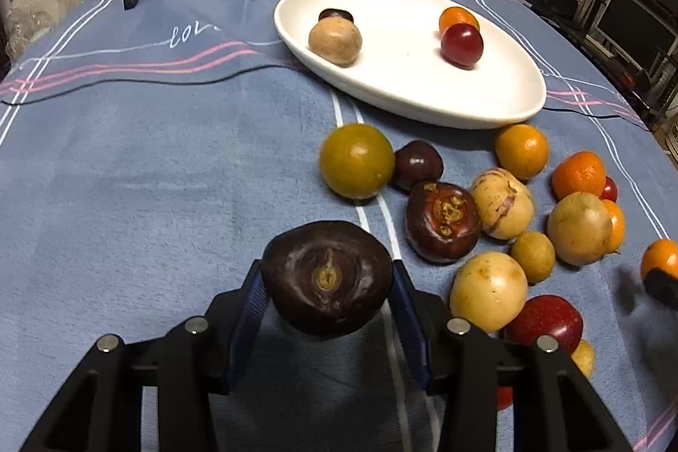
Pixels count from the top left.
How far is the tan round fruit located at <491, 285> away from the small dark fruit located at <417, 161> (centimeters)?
7.6 cm
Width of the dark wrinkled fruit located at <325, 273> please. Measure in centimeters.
4.5 cm
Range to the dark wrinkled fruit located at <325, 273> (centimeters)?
10.4 cm
